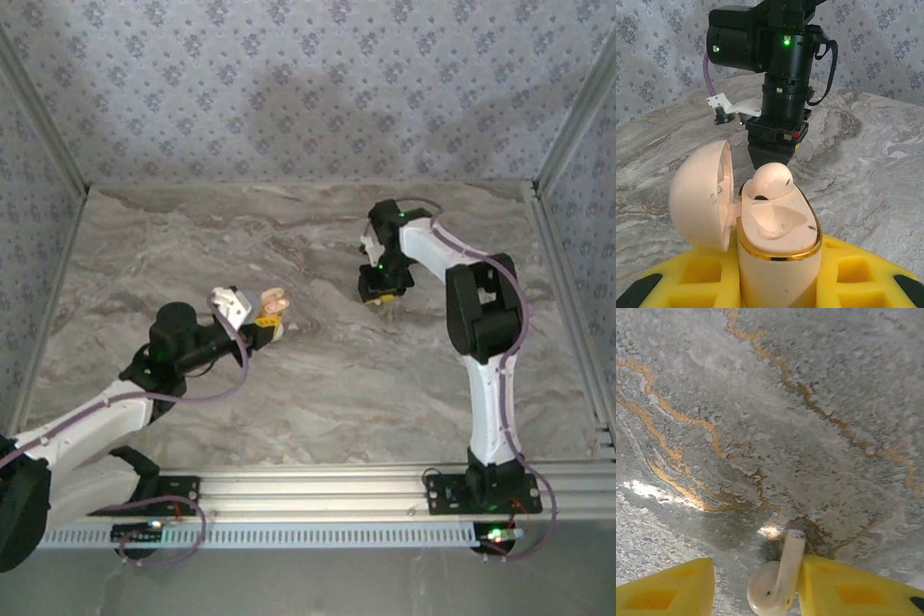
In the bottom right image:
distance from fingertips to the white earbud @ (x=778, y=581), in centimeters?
0.8 cm
